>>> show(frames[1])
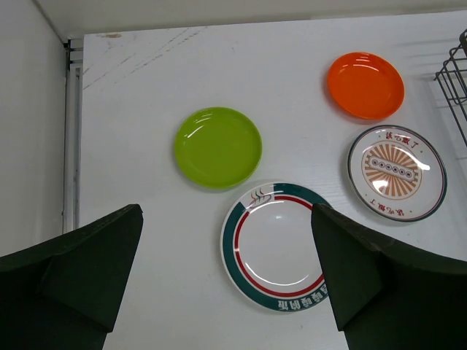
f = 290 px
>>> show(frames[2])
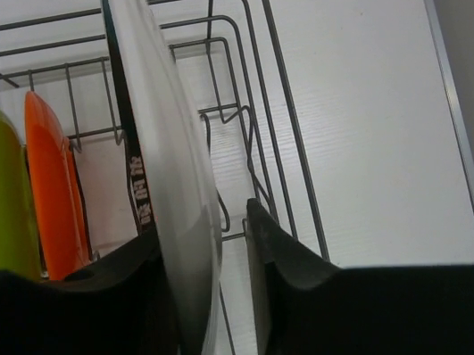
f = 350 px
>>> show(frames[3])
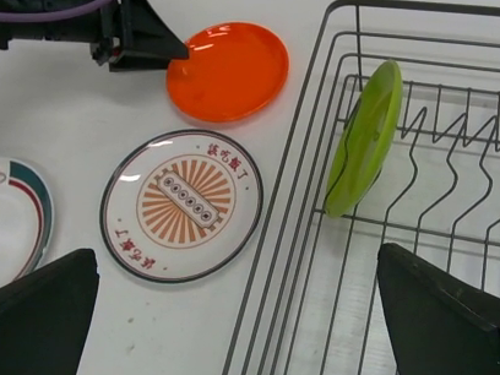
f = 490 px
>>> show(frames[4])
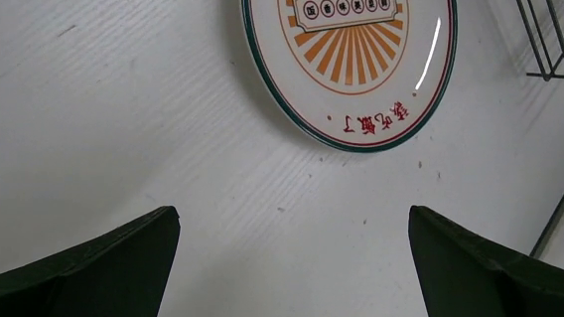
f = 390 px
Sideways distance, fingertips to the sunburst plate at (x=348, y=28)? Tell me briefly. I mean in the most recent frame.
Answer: Roughly 3.4 centimeters right.
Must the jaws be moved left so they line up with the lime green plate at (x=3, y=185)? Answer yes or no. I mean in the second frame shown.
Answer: Yes
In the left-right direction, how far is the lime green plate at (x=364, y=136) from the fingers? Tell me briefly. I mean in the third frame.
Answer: 10.4 centimeters right.
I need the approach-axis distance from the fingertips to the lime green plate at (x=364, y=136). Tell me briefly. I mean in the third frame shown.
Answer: Estimated 23.1 centimeters.
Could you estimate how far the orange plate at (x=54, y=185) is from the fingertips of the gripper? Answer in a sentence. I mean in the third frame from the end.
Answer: Distance is 8.7 centimeters.
